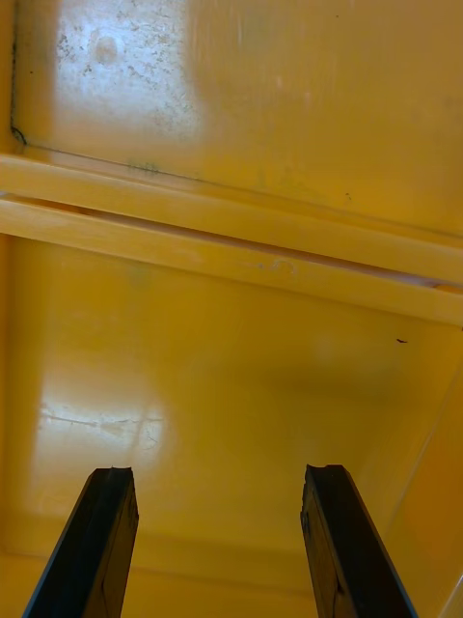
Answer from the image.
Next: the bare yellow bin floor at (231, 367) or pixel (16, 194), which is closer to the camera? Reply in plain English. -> I'd say pixel (16, 194).
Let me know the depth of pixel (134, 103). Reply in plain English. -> Looks like 20.2cm.
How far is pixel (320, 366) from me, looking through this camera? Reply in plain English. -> I'd estimate 25.1cm.
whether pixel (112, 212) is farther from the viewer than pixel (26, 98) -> No
